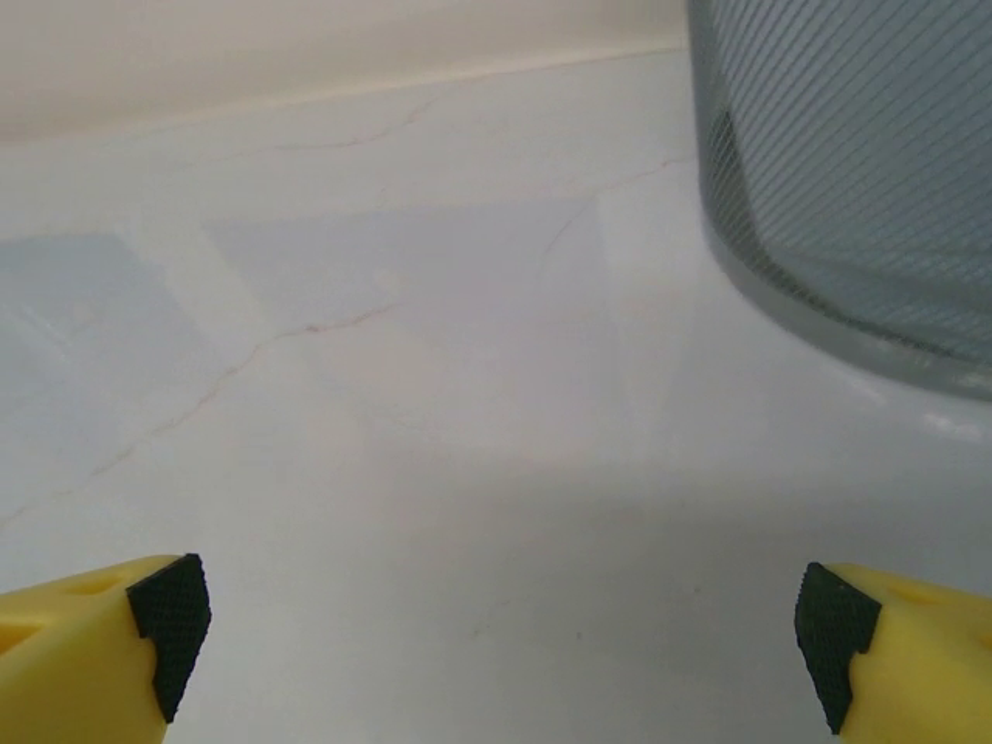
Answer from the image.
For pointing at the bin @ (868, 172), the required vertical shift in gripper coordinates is up.
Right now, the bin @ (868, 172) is 13.9 cm from the gripper tips.
